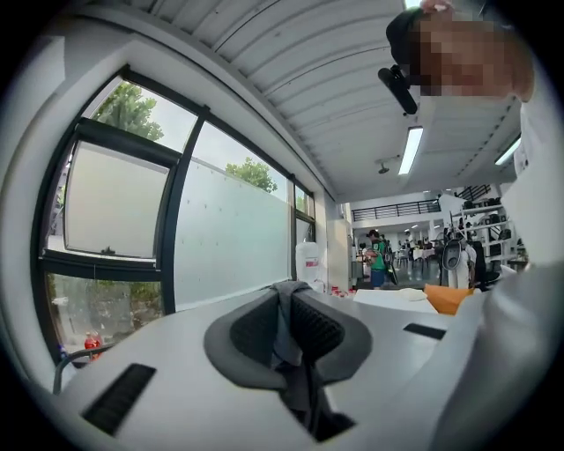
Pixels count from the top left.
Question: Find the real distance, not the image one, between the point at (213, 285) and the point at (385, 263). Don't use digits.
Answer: two hundred eighty-eight centimetres

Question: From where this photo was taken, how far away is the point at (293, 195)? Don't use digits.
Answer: two hundred twenty centimetres

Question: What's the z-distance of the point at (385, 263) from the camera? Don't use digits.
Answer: two hundred seventeen centimetres

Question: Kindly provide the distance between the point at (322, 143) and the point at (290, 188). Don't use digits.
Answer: ninety-two centimetres

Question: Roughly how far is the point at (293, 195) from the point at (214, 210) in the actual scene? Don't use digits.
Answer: one hundred thirty-nine centimetres

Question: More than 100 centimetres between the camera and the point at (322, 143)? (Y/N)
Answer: Y

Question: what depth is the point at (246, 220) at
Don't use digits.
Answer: one hundred forty-four centimetres

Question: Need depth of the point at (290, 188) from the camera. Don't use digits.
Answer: two hundred twenty-three centimetres

